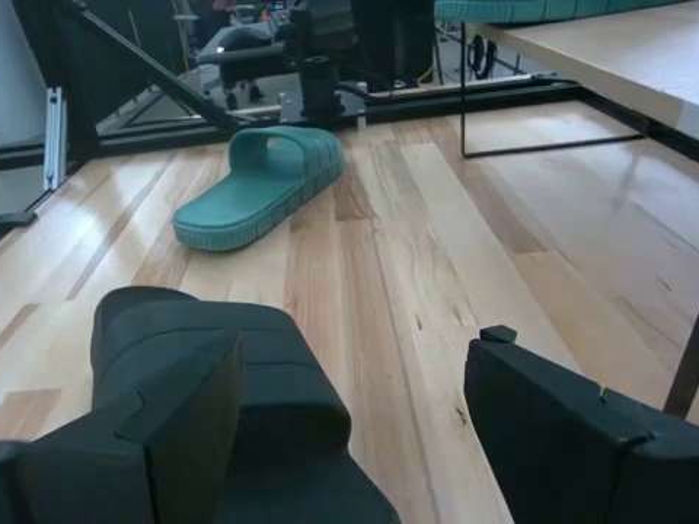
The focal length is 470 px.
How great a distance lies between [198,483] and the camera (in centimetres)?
7.3

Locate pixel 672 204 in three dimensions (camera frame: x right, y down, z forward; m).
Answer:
(0.279, -0.050, 0.436)

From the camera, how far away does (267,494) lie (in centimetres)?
15.2

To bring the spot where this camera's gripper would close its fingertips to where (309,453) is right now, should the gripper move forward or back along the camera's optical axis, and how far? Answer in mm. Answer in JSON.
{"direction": "forward", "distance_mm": 60}

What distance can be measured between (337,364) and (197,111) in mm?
523

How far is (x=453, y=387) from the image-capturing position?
0.898ft

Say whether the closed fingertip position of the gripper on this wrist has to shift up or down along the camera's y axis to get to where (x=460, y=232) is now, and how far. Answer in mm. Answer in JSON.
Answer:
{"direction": "up", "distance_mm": 45}

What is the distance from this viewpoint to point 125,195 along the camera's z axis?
0.556 meters

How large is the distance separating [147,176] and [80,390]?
1.263 feet

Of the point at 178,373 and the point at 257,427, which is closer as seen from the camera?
the point at 178,373

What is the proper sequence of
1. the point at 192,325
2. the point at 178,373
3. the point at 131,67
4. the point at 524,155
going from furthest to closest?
1. the point at 131,67
2. the point at 524,155
3. the point at 192,325
4. the point at 178,373

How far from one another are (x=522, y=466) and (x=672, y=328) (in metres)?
0.277

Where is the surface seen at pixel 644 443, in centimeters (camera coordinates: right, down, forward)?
(3.6, 2.2, 6.1)

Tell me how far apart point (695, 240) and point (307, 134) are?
1.179 feet

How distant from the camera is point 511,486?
8.7cm

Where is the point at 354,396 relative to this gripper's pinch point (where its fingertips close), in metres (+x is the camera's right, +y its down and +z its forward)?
(0.002, 0.058, 0.162)

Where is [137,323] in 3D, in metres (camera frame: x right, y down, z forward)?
(-0.090, 0.026, 0.192)

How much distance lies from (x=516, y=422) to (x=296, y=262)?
12.76 inches

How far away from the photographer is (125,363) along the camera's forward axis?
172 millimetres

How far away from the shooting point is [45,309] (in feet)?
1.195

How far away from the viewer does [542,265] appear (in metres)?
0.370

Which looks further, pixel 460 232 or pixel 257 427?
pixel 460 232

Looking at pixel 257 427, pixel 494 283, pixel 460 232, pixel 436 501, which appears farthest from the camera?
pixel 460 232

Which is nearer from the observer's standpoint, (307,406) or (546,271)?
(307,406)

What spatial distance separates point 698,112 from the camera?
0.199 metres

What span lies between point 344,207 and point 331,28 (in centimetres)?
27.8

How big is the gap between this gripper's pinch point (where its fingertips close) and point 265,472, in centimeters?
7.9
